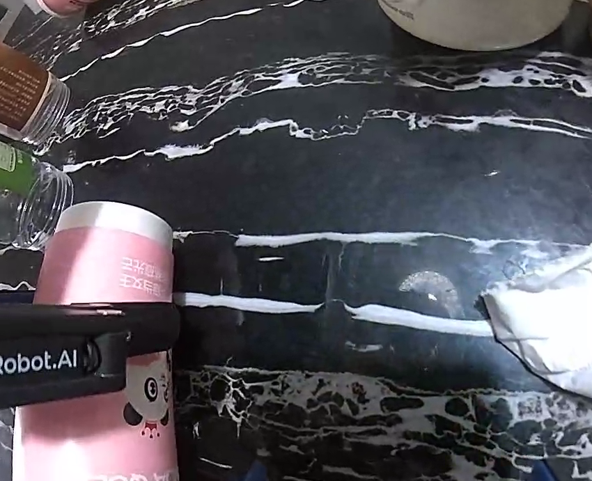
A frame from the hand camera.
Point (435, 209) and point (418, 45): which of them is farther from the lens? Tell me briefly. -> That would be point (418, 45).
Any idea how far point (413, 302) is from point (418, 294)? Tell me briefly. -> Looks like 4 millimeters.
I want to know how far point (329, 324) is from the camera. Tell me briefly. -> Roughly 178 millimeters.
